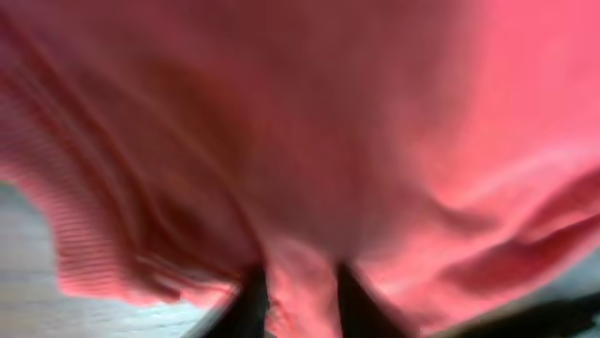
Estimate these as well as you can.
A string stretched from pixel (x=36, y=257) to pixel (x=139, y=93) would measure 5.2 centimetres.
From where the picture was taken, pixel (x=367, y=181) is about 10.2 centimetres away.
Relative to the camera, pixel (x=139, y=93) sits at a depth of 6.4 centimetres.
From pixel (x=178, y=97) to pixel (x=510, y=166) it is 13.0 centimetres.
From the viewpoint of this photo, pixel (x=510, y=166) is 12.7 centimetres away.
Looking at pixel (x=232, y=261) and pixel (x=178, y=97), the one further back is pixel (x=232, y=261).
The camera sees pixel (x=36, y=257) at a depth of 7.7 centimetres.
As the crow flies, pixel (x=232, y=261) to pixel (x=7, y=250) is 5.5 centimetres.
